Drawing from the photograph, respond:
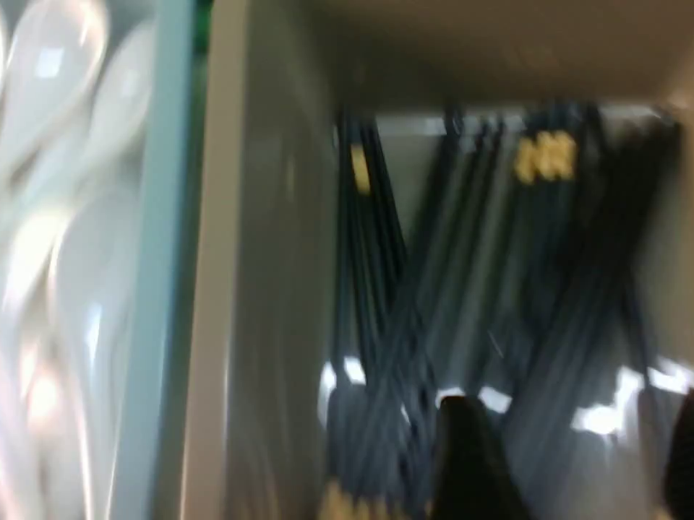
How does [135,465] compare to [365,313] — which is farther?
[365,313]

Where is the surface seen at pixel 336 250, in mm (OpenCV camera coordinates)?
(-5, -5, 309)

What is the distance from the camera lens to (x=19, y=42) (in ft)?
0.963

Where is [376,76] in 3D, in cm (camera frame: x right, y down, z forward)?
(1.4, -8.6, 31.0)

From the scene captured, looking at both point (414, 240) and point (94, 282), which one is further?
point (414, 240)

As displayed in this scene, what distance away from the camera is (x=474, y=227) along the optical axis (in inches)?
12.12

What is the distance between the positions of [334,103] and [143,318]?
14.8cm

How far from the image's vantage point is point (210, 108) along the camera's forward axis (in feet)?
0.807

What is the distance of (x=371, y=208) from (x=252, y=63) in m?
0.092

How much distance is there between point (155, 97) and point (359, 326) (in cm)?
12.9

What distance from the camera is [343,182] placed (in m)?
0.316

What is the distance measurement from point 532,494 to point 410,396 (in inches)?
2.52

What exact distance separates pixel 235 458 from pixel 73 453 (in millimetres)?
80

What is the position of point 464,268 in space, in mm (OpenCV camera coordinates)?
(54, 4, 302)

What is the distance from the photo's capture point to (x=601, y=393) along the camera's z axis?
28.6 cm

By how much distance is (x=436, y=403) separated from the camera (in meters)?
0.287

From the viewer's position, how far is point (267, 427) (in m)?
0.237

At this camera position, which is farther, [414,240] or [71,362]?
[414,240]

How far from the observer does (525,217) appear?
307 millimetres

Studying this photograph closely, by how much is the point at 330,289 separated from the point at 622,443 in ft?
0.468

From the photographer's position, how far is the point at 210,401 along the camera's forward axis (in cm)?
22.0
